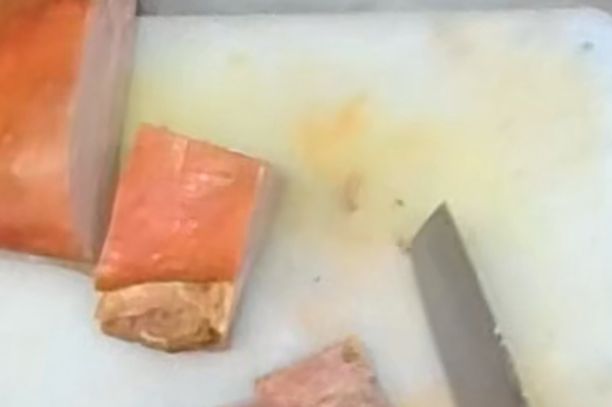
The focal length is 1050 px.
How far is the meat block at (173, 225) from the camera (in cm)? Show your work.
Endpoints: (208, 143), (146, 348)
Real size ≈ 11.1 cm
Size in pixels = √((208 - 146)² + (348 - 143)²) = 214 px
Depth = focal length · real size / size in pixels = 1050 · 11.1 / 214 = 54.5 cm
